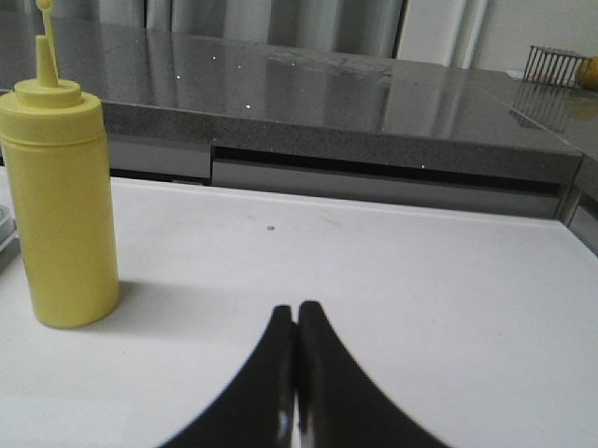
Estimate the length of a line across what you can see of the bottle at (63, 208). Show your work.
Actual span: about 20.0 cm
Opposite edges: (37, 36), (82, 325)
Span in the image = sqrt((82 - 37)^2 + (325 - 36)^2) = 292 px
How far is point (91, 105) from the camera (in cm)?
29.9
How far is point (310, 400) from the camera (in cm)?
7.9
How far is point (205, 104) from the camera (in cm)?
57.2
